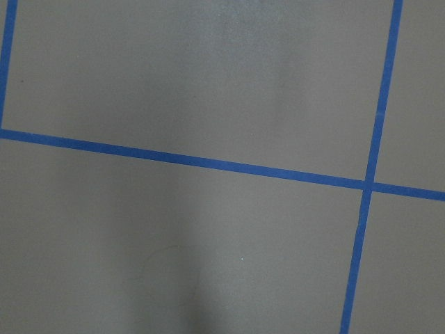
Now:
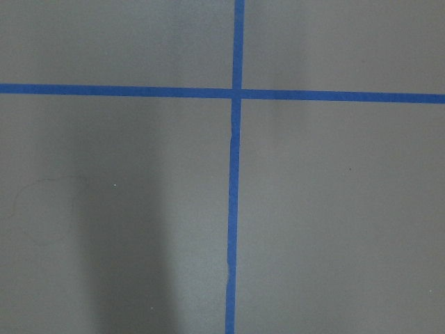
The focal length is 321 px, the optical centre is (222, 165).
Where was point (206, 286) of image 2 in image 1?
out of view
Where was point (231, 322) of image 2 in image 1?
out of view
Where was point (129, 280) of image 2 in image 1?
out of view
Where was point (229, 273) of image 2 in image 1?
out of view
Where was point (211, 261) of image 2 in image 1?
out of view
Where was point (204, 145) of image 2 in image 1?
[331, 231]
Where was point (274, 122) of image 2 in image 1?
[399, 217]
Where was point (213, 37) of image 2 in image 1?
[354, 132]
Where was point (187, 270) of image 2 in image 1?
out of view
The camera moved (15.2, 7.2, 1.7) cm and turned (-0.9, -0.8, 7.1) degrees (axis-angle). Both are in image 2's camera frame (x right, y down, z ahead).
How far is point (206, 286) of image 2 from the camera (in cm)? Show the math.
Same point in image 1: out of view, so can't triangulate
Depth ≈ 35.0 cm
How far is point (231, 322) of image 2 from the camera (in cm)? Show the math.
Same point in image 1: out of view, so can't triangulate
Depth ≈ 35.5 cm
